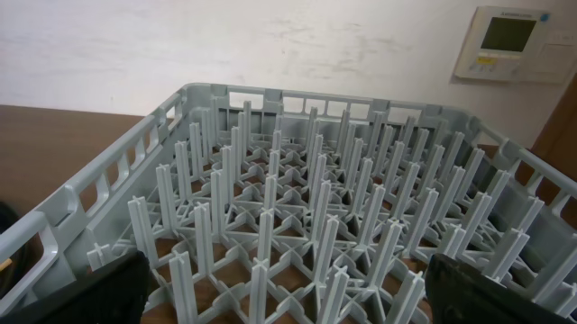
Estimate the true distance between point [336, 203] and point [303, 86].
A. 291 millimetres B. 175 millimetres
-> A
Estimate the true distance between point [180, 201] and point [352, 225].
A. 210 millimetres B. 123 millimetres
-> A
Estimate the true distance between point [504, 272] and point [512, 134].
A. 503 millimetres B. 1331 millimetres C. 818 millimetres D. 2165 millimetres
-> A
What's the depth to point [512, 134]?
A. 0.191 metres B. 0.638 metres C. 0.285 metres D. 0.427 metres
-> B
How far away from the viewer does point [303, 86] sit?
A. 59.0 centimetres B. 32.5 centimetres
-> A
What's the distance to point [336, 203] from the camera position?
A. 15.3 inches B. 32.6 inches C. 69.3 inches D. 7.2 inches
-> A
